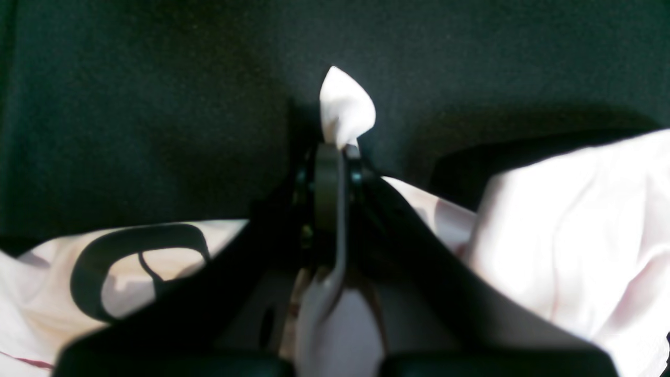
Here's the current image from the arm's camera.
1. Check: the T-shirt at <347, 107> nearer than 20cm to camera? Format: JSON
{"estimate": true}
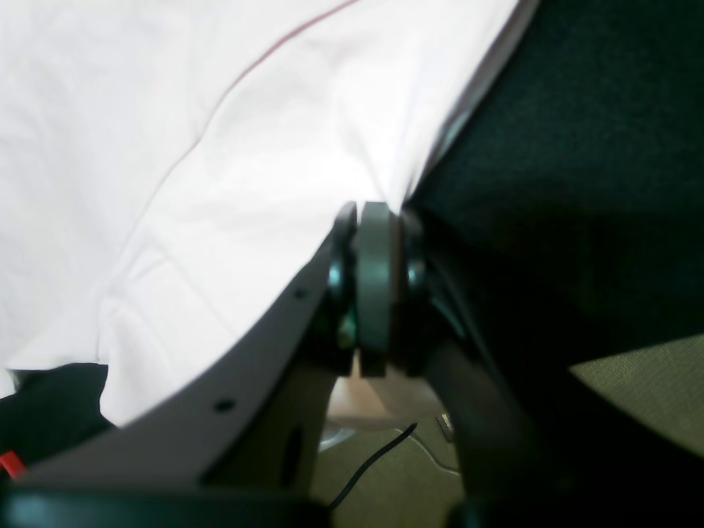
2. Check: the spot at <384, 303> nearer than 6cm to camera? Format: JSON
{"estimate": false}
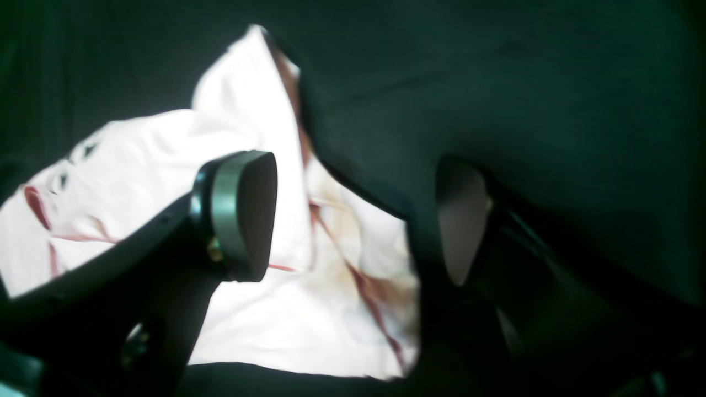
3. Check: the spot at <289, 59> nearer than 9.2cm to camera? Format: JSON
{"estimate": false}
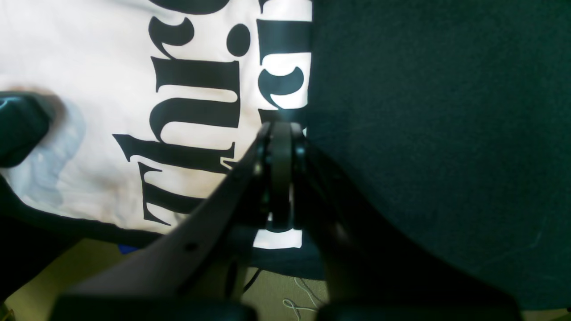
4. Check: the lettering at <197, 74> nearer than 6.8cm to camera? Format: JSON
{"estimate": false}
